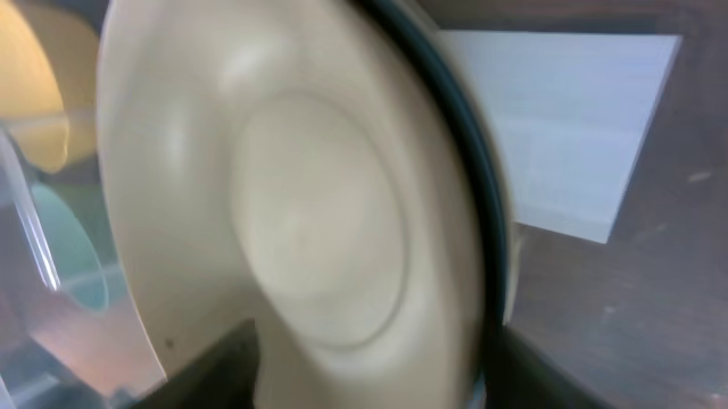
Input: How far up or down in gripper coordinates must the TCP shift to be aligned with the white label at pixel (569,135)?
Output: The gripper should go 1.4in up.
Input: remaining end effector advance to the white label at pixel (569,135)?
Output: About 2.6in, forward only.
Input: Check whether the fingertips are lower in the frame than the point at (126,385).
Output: No.
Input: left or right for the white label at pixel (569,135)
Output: Right.
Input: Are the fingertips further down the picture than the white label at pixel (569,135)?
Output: Yes.
